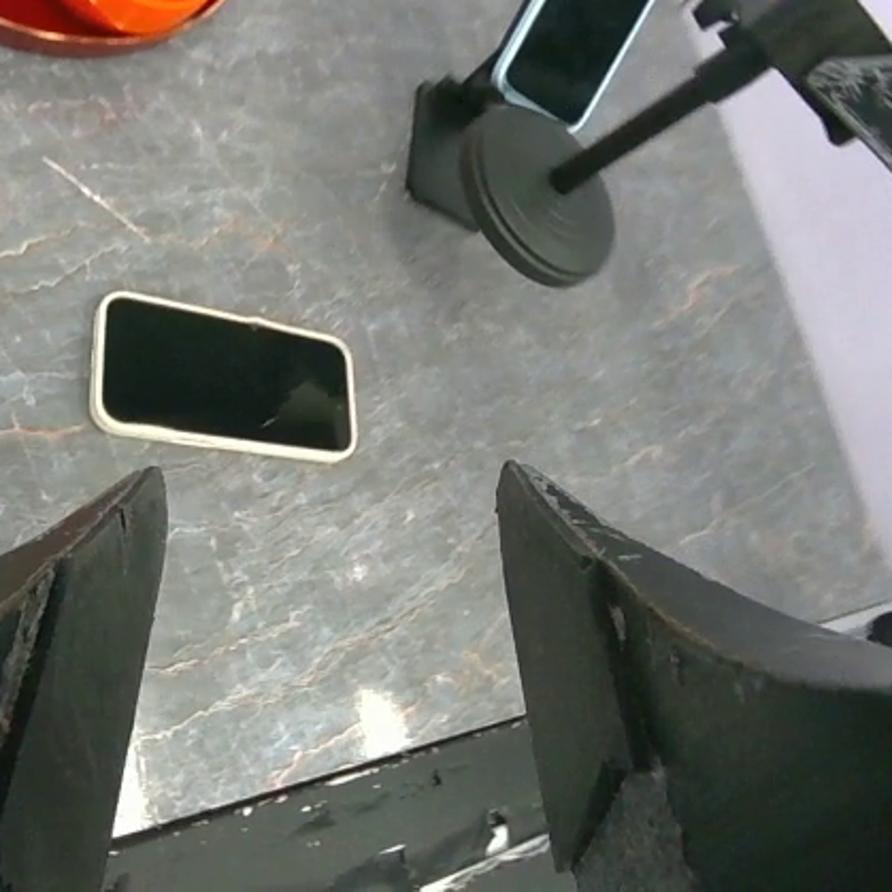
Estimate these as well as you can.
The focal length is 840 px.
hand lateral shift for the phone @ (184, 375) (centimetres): left 7.9
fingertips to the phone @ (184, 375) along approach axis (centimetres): 19.9
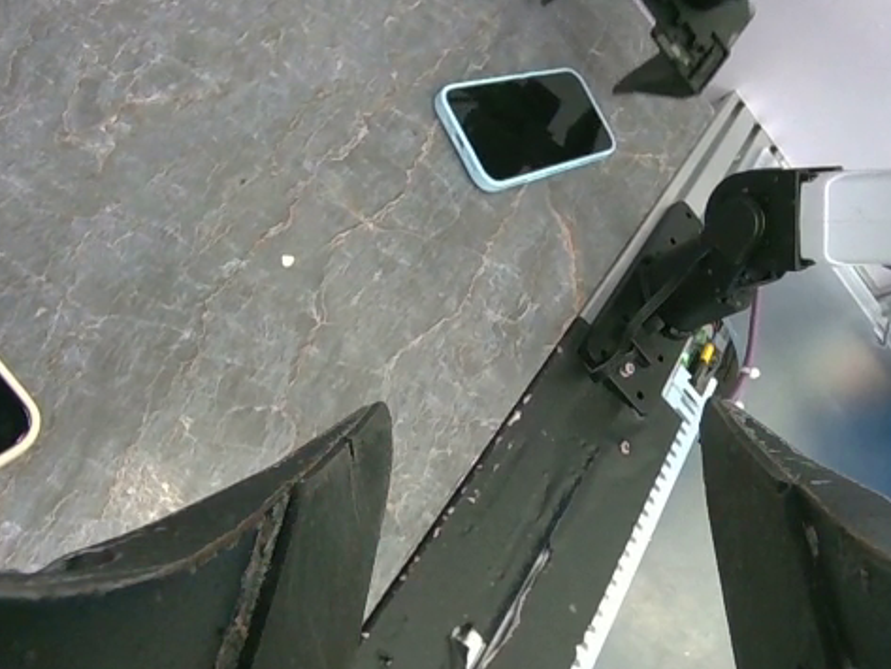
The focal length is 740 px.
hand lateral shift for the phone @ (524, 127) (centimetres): left 1.8
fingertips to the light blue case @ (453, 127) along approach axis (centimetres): 32.3
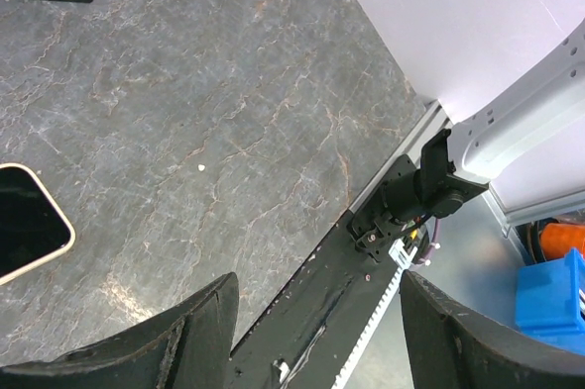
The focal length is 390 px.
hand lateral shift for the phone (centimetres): left 20.7
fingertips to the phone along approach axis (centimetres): 9.8
